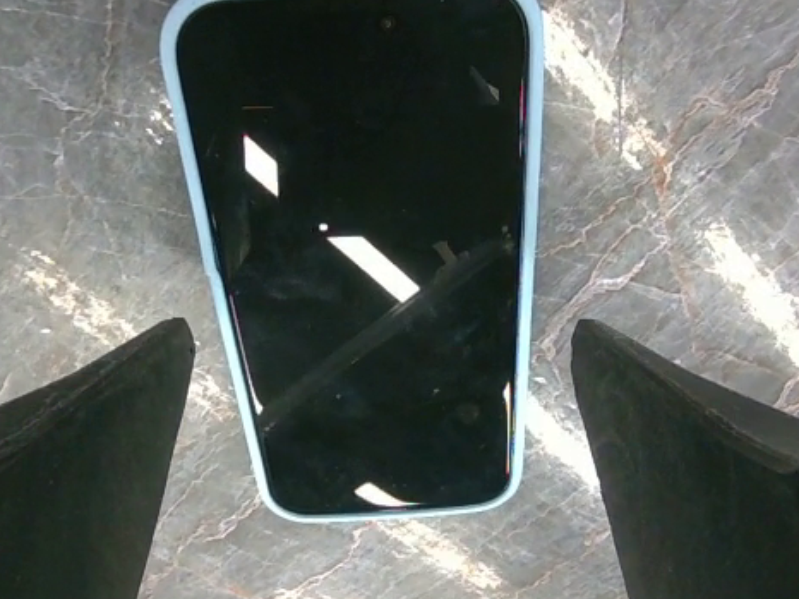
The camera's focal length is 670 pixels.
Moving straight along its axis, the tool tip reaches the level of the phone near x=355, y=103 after 0.03 m.
